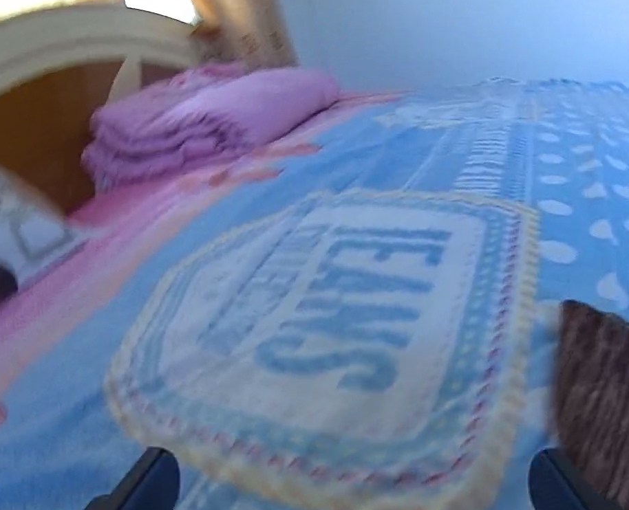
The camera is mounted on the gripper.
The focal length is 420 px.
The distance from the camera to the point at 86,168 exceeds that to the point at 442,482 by 31 inches.
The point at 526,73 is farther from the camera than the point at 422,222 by 53 inches.
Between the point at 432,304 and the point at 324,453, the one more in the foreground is the point at 324,453.
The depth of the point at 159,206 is 24 inches.
